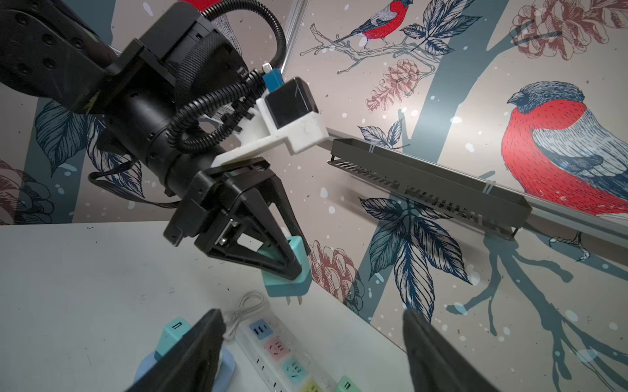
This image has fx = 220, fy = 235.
Prompt: Which is farther out, the teal plug located at 285,288 or the spot at pixel 431,351?
Response: The teal plug located at 285,288

Prompt: The spot at pixel 192,323 is how far from the camera (inches)? Roughly is fine.
Response: About 15 in

Prompt: In this picture, how far from the camera is the spot at pixel 405,268 (inches)? Roughly is fine.
Response: About 24 in

